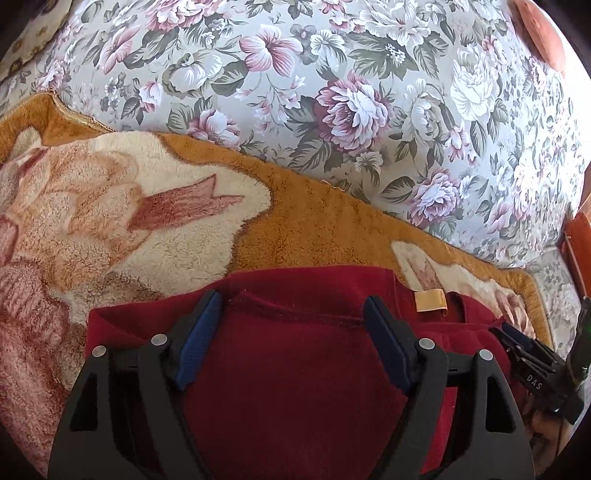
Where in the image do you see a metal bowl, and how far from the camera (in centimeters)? I don't see any metal bowl in this image.
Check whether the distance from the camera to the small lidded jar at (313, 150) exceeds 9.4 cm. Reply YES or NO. No small lidded jar in view, so I can't say.
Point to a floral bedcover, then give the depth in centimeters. (351, 92), 19.0 cm
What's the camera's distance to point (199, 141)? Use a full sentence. Along the camera's viewing axis, point (199, 141) is 19.8 cm out.
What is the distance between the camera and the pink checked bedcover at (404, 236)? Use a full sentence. I can't answer that: there isn't a pink checked bedcover in the photo.
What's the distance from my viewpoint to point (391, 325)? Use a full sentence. From where the picture was taken, point (391, 325) is about 8.6 cm away.
